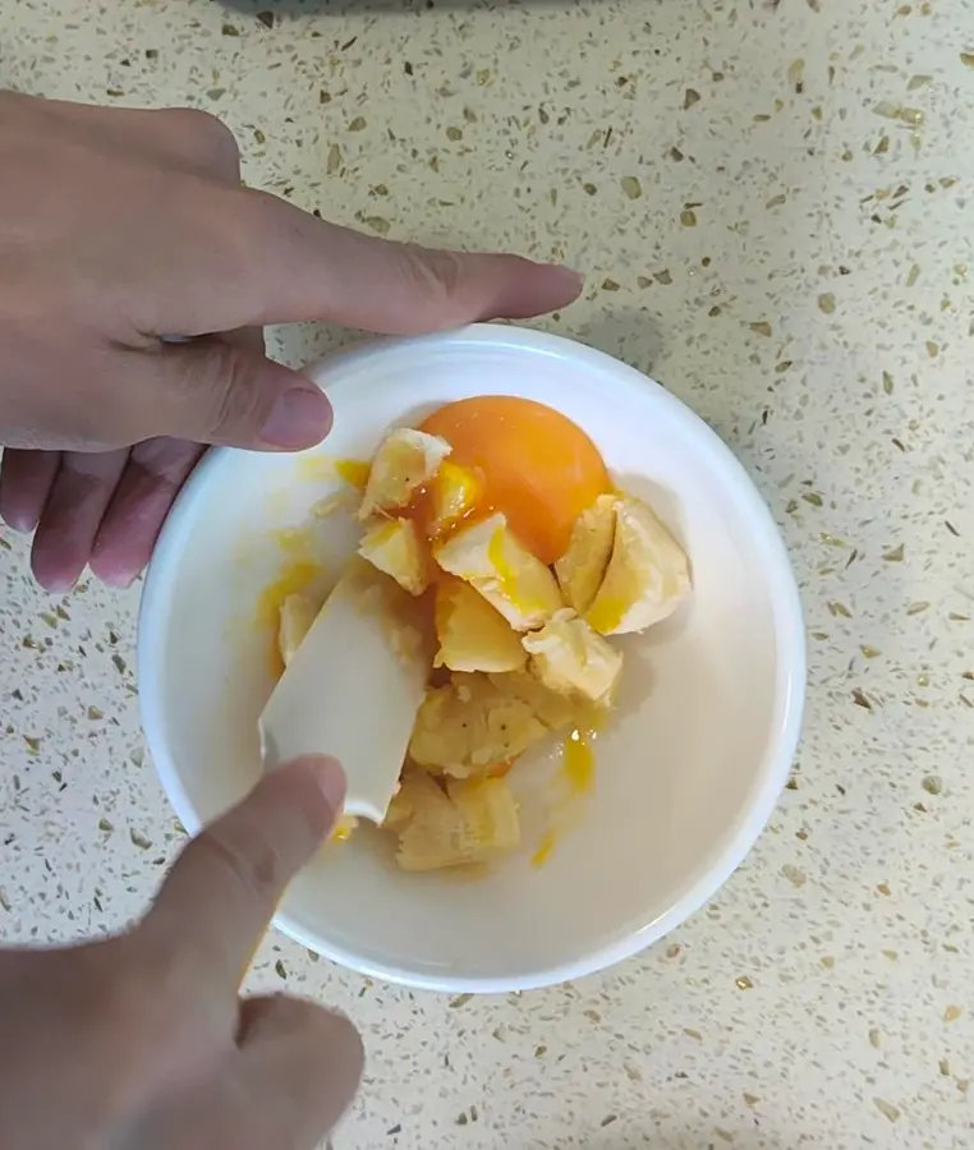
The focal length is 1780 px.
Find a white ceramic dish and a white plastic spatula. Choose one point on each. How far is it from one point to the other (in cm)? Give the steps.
White ceramic dish: pixel (644, 760), depth: about 40.3 cm
White plastic spatula: pixel (354, 688), depth: about 38.4 cm
Difference in the image plane: about 6.7 cm
Depth difference = 40.3 - 38.4 = 1.9 cm
Total distance = sqrt(difference in the image plane^2 + depth difference^2) = sqrt(6.7^2 + 1.9^2) = 7.0 cm
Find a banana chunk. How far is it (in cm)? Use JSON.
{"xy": [639, 573], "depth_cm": 38.5}
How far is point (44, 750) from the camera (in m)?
0.440
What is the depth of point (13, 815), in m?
0.442
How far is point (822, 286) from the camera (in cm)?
40.8
